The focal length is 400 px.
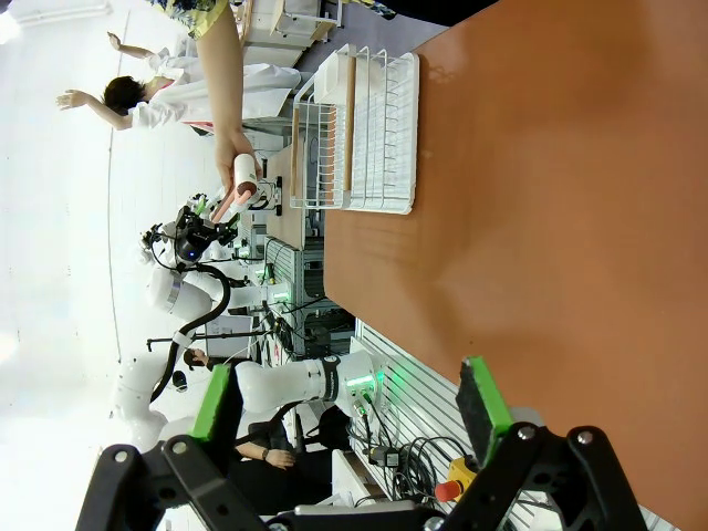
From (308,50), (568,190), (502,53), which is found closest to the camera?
(568,190)

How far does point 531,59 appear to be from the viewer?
43.3 cm

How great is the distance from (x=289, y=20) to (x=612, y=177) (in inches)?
127.31

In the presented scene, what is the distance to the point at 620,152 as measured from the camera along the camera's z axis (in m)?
0.34

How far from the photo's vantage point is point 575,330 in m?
0.41

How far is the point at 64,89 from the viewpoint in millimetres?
2842

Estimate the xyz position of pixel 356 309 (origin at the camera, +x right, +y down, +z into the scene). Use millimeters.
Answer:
(5, 91, 1017)

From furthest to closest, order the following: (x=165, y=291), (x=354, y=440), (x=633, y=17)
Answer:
(x=354, y=440), (x=165, y=291), (x=633, y=17)

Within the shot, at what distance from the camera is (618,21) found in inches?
11.81

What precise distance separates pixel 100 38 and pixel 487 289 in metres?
4.28

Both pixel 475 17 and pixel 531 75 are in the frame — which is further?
pixel 475 17

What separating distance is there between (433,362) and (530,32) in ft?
1.81

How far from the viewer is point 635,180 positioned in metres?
0.32

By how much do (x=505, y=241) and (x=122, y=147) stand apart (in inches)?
148.25

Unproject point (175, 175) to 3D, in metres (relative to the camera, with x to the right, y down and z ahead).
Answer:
(-1.696, -0.926, 3.455)

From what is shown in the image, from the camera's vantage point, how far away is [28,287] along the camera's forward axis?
293.8 cm

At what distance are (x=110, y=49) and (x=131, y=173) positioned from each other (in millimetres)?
1329

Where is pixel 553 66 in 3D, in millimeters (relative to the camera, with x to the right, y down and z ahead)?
(243, -252, 401)

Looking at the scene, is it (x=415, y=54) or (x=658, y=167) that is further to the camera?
(x=415, y=54)

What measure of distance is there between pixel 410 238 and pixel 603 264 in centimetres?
42.0

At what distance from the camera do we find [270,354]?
264.8 centimetres

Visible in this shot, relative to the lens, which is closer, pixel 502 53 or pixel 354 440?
pixel 502 53

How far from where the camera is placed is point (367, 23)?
2.63 meters
